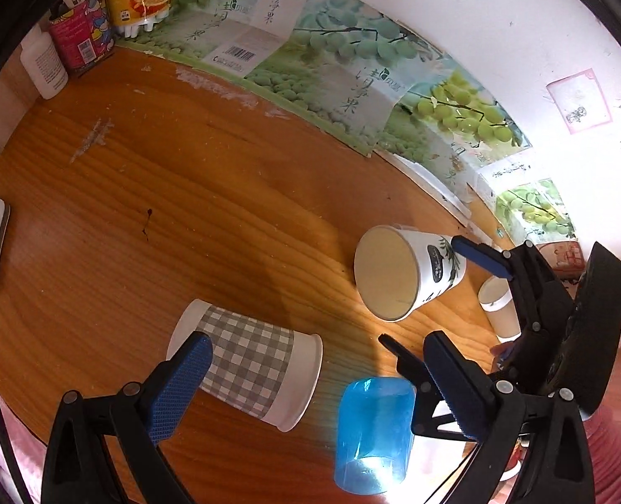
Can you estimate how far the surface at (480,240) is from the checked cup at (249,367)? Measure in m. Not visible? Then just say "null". 0.318 m
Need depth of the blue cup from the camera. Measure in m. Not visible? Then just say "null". 0.153 m
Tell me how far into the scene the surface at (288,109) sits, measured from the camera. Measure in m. 0.224 m
